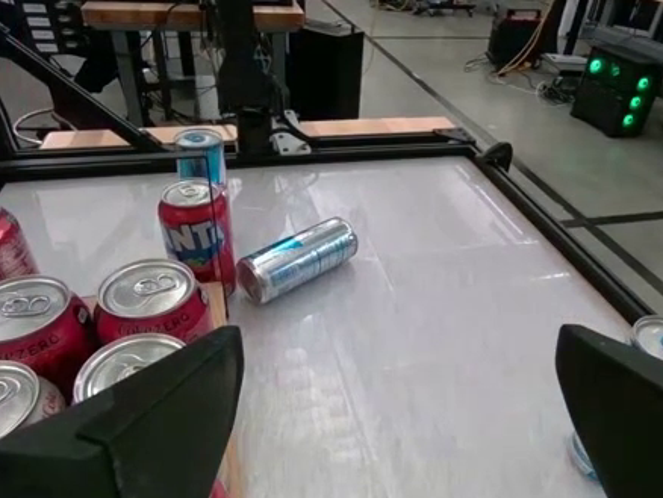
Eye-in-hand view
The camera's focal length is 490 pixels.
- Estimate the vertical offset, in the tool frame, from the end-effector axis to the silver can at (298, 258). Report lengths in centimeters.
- down 11.2 centimeters
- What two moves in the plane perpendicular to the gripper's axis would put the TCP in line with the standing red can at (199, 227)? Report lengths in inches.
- left 6.0 inches / down 2.6 inches
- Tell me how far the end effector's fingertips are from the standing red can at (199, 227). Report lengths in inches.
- 15.1 inches
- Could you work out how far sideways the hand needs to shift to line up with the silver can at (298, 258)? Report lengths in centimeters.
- left 6.8 centimeters
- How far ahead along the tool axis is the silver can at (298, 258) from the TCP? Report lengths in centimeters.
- 39.3 centimeters
